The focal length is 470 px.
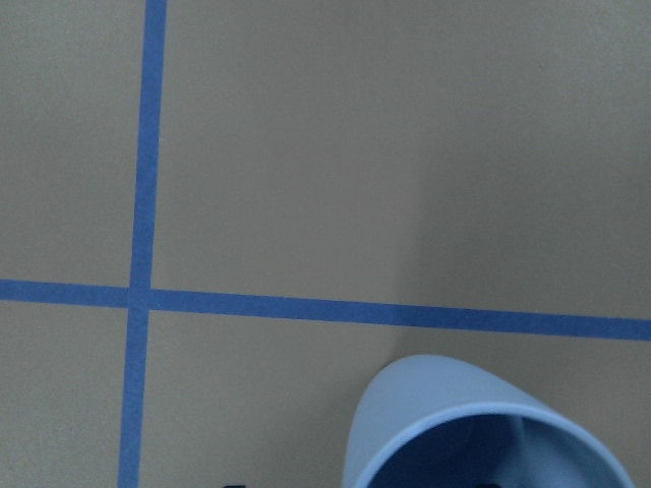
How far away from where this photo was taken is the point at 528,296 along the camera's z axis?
0.731ft

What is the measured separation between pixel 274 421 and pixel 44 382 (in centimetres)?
11.3

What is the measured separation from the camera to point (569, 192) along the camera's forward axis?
221 mm

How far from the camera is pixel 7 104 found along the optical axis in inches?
8.90

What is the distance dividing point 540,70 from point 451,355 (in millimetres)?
140

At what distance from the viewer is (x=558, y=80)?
0.22 m

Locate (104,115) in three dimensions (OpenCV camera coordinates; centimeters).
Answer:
(-10.6, -6.3, 22.5)

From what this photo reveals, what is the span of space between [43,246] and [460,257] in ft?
0.65

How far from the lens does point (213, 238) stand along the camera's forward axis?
225 mm

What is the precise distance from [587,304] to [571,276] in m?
0.01

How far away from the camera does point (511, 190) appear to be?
222 mm

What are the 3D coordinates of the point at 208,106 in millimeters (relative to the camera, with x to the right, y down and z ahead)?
(-56, -67, 224)

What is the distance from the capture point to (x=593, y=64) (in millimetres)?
220

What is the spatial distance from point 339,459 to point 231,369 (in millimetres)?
67

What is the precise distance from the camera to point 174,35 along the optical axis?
8.82 inches

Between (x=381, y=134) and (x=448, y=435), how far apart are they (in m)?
0.14

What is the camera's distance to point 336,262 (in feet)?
0.74

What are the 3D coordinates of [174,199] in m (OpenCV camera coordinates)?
(-0.072, -0.022, 0.225)
